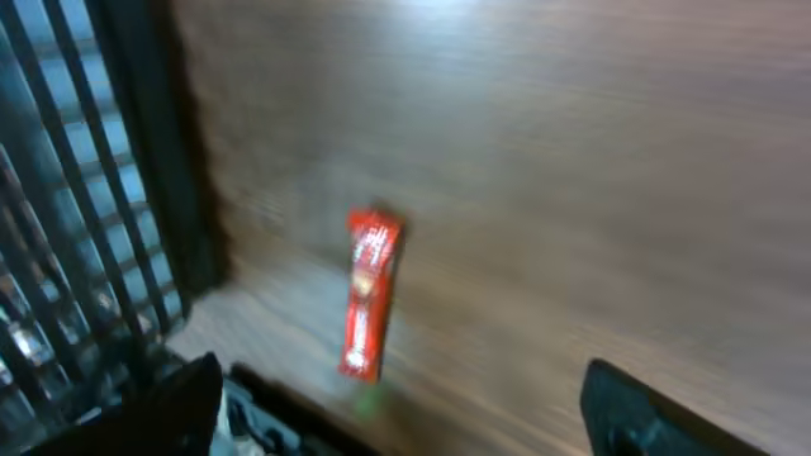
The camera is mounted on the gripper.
- estimated depth of the basket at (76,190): 0.25 metres
- the bar camera depth: 0.27 metres
- the basket left/right from fingers: left by 0.20 metres
- TCP lateral offset to the bar: left by 0.02 metres
